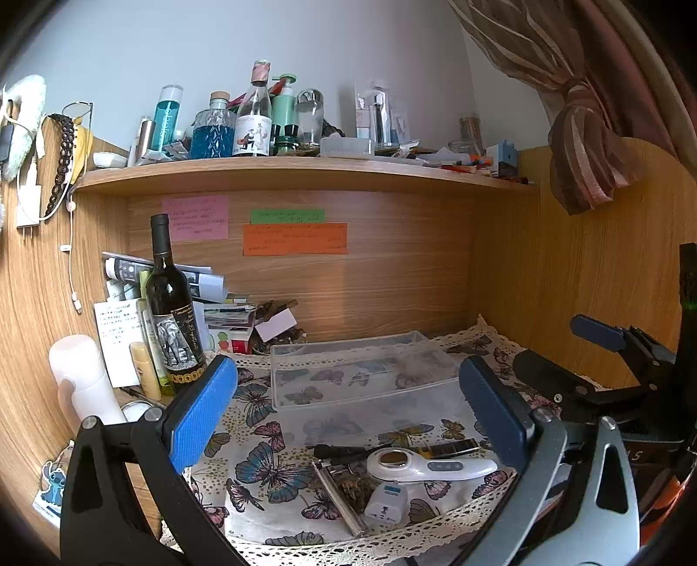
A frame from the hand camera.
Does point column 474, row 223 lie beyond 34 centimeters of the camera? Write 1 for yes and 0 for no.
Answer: 1
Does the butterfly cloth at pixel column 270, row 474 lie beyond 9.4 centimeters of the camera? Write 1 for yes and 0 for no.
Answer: 1
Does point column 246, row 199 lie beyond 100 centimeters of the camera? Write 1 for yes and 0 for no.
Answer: 0
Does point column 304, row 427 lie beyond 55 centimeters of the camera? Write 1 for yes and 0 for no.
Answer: 0
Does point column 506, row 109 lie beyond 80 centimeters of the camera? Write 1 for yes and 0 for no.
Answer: 0
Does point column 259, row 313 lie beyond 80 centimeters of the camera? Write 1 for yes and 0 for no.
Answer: 0
